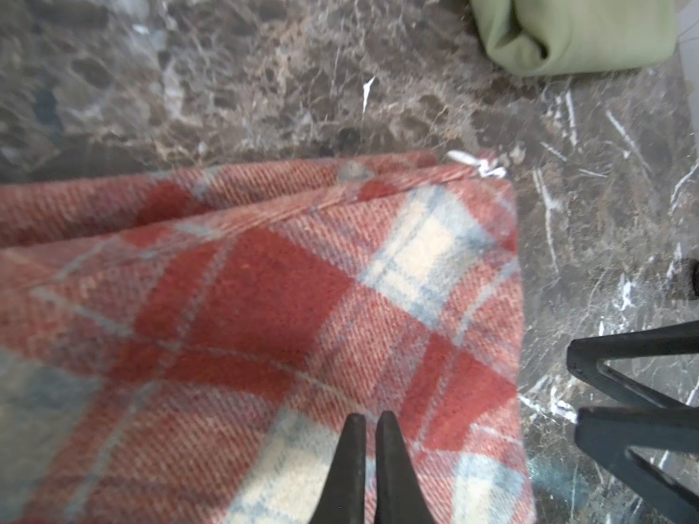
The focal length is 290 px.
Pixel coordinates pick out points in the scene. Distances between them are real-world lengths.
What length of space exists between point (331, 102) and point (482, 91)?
0.101m

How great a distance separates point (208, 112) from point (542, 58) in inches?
6.61

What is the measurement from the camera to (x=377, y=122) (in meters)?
0.145

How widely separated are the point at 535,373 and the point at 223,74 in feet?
0.749

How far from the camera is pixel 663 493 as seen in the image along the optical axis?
9.0 cm

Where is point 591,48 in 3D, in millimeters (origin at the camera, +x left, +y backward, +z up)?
(-144, -165, 119)

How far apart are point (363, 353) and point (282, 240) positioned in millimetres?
48

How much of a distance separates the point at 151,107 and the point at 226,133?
0.024 m

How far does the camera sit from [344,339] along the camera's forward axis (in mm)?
104

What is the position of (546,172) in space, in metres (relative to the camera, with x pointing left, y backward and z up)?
(-0.139, -0.196, 0.058)

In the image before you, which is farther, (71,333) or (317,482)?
(317,482)

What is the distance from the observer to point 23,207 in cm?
8.6

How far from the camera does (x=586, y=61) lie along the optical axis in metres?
0.171

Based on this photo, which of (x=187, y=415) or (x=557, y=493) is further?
(x=557, y=493)

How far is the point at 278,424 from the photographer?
0.101 meters

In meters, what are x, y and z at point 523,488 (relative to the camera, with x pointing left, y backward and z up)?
(-0.080, -0.129, -0.097)

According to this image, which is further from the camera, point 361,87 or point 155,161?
point 361,87

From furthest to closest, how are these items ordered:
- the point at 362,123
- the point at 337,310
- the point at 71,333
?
the point at 362,123 → the point at 337,310 → the point at 71,333

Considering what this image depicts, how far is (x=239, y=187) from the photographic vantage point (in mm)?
106

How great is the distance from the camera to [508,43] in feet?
0.532

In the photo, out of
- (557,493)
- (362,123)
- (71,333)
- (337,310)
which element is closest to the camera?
(71,333)

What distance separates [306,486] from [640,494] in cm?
11.6

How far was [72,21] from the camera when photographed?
0.336ft
